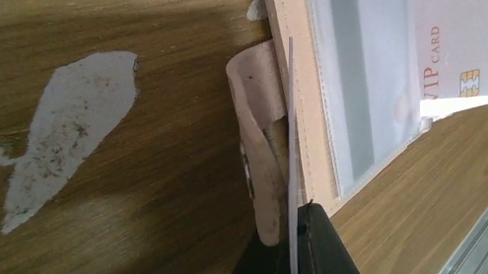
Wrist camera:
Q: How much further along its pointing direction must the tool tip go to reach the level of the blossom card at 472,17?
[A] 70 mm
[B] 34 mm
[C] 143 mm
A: A
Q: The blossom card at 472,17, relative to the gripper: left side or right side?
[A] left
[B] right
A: B
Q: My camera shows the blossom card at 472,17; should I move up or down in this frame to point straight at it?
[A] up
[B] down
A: A
